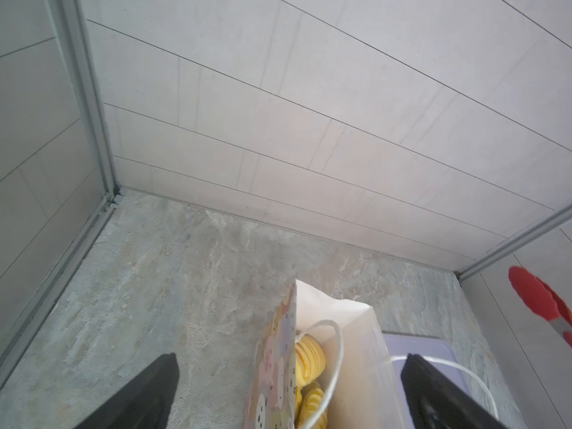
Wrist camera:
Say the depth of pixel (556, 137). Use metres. 0.532 metres
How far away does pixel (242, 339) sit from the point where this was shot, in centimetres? 48.5 centimetres
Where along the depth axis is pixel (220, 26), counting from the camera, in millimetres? 422 millimetres
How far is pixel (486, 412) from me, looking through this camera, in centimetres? 5.7 centimetres
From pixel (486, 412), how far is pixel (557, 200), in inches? 37.1 inches
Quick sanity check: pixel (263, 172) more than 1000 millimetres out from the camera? no
